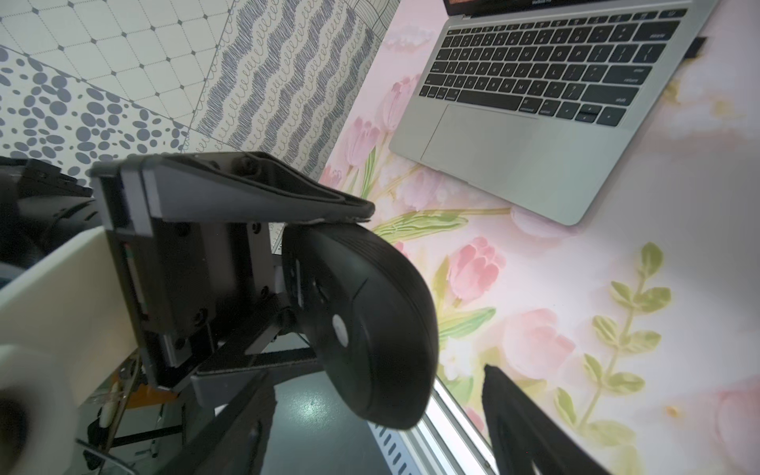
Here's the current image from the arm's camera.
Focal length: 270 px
Q: How far are the tips of the gripper jaws from the black oval plastic mouse @ (371, 329), in m? Leave out the unit.
A: 0.029
